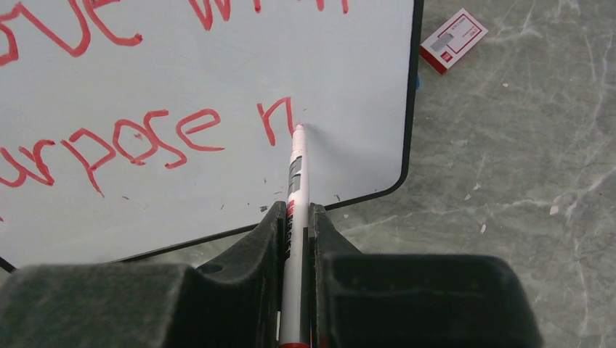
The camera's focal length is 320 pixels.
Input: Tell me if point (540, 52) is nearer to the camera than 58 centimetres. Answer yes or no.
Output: Yes
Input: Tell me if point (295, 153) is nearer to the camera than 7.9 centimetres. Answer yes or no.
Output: No
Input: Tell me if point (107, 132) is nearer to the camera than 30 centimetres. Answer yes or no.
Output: Yes
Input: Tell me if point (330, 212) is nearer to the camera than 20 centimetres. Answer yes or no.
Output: No
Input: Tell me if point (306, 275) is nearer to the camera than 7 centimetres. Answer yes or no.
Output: No
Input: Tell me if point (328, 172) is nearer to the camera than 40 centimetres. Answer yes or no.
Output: Yes
